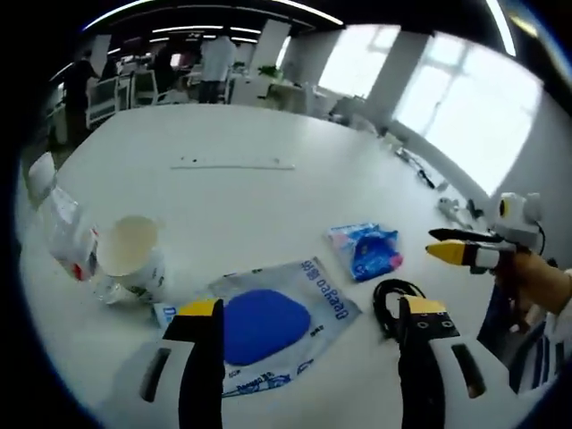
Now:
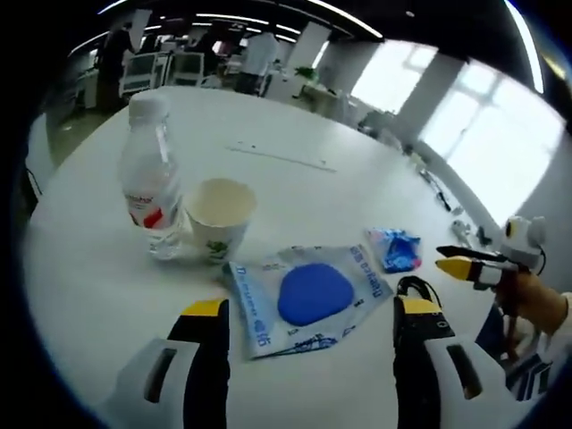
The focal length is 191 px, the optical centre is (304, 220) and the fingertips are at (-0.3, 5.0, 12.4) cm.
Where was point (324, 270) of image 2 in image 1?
[268, 297]
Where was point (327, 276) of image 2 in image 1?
[273, 303]
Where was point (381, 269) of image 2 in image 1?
[348, 280]
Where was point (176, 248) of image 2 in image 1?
[115, 290]
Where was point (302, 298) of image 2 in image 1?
[244, 333]
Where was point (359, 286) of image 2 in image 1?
[316, 309]
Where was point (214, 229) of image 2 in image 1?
[124, 276]
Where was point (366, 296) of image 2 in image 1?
[327, 320]
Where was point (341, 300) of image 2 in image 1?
[295, 330]
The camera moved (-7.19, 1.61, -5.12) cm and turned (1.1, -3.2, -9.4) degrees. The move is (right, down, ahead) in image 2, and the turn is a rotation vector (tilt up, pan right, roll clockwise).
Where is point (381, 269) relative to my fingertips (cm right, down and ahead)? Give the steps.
In image 1: (348, 280)
Lens distortion: too large to triangulate
Depth by eye: about 31.6 cm
Right of the camera: about 13.9 cm
Down from the camera: about 8.8 cm
Offset = (right, down, depth) - fingertips = (13.9, 8.8, 31.6) - (-0.3, 5.0, 12.4) = (14.2, 3.8, 19.2) cm
If I closed now, would that point be between the fingertips? no
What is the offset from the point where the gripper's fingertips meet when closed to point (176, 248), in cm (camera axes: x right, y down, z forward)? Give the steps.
In image 1: (115, 290)
Lens distortion: too large to triangulate
Depth by eye: about 18.2 cm
Right of the camera: about -14.7 cm
Down from the camera: about 3.2 cm
Offset = (right, down, depth) - fingertips = (-14.7, 3.2, 18.2) - (-0.3, 5.0, 12.4) = (-14.4, -1.8, 5.8) cm
If I closed now, would that point be between the fingertips? no
